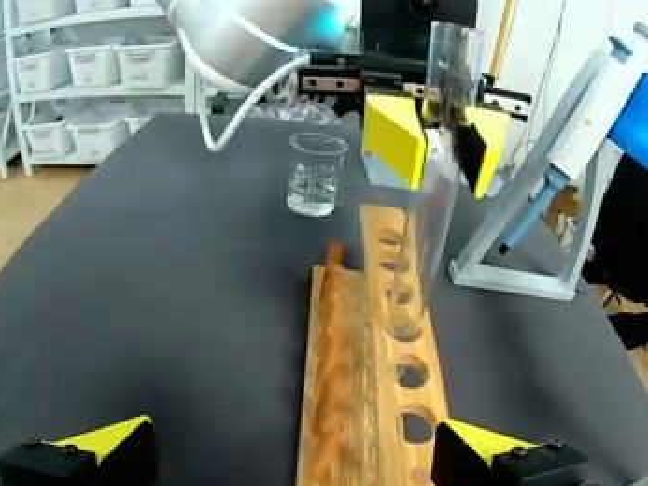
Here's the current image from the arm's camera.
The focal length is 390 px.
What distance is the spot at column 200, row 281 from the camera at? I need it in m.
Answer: 0.341 meters
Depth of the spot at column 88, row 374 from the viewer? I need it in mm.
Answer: 239 millimeters
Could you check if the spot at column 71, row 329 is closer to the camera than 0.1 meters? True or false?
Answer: false
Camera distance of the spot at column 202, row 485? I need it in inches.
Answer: 7.6 inches
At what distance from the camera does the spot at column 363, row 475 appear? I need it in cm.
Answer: 20.4 centimeters
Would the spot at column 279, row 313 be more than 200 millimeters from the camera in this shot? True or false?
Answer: true
